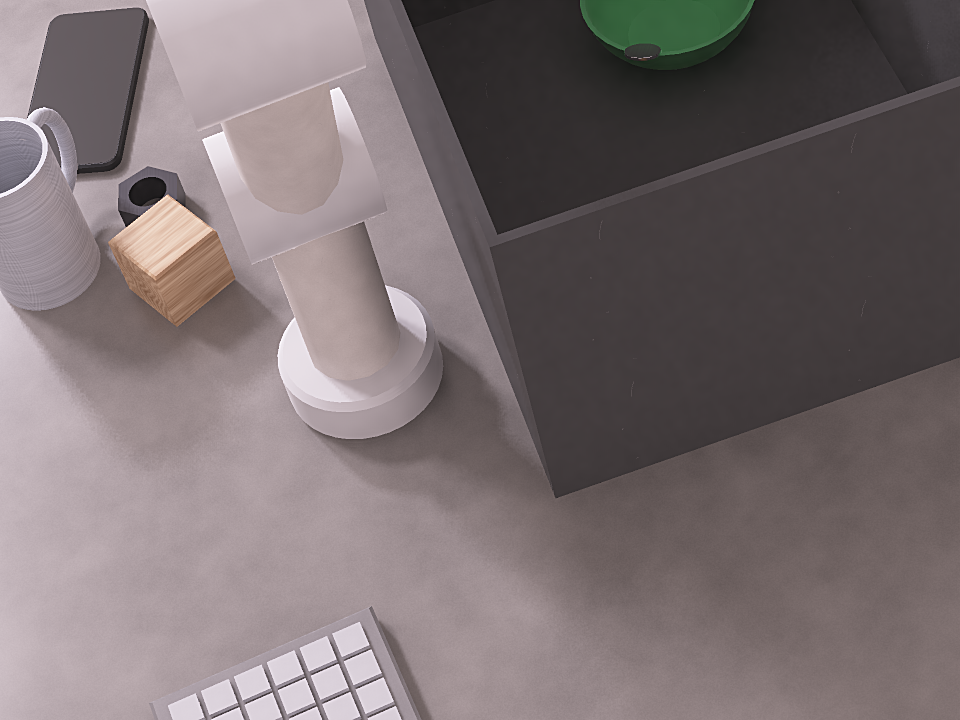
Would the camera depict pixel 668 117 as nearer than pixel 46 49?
Yes

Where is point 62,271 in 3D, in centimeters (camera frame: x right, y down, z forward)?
(-25.8, -5.5, 138.5)

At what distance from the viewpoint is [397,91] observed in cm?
144.6

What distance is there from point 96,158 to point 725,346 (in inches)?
19.09

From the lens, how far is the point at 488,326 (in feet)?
4.365

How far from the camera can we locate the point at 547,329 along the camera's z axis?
3.738 ft

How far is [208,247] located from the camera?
1.357m

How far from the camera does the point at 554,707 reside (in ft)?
3.850

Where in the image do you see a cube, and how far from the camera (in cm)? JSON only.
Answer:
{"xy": [172, 260], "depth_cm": 134.5}

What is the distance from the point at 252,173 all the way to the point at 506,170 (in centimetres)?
33.2

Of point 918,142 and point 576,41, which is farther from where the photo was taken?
point 576,41

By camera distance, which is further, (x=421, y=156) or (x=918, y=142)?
(x=421, y=156)

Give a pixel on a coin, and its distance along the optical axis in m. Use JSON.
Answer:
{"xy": [642, 52], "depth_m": 1.382}

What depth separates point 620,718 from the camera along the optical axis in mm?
1163

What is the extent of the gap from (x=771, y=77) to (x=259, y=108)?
1.694ft

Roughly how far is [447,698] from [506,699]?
0.032 m

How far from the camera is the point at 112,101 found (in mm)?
1495

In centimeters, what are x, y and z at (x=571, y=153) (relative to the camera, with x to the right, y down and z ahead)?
(5.7, -12.9, 140.3)

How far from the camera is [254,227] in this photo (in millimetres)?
1155
